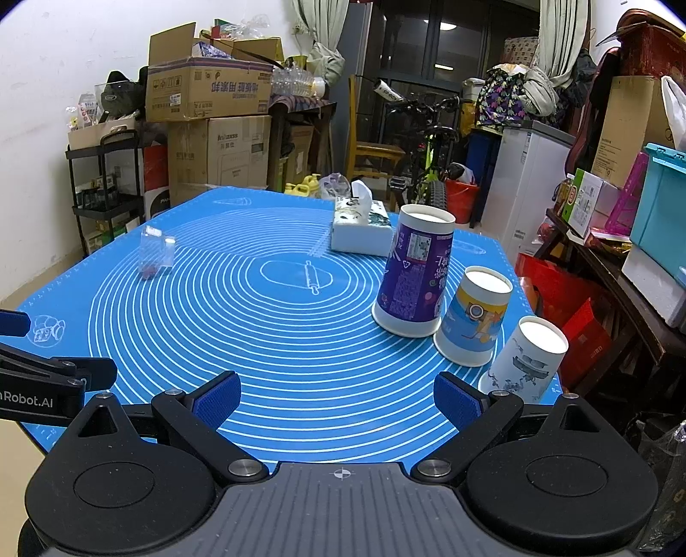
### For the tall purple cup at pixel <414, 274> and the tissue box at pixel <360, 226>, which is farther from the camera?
The tissue box.

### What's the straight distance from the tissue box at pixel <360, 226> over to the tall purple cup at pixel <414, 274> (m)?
0.184 m.

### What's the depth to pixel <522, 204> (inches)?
50.9 in.

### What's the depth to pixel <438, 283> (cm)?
31.0 cm.

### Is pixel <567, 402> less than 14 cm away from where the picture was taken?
Yep.

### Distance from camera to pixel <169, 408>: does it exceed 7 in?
Nope.

